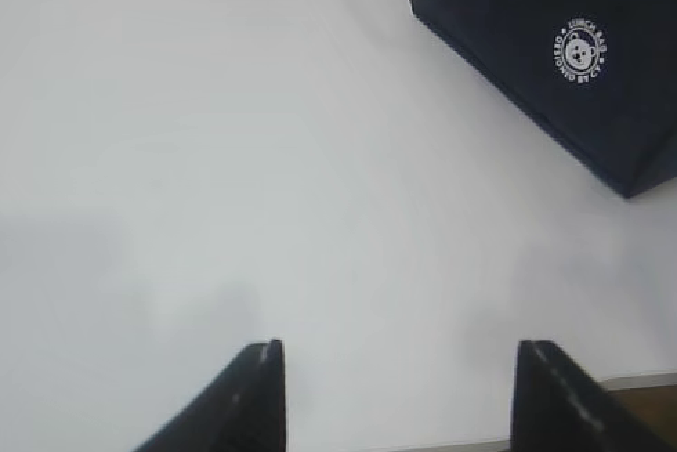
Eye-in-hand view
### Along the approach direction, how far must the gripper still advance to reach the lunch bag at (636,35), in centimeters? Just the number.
21.7

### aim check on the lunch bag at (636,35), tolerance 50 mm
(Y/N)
N

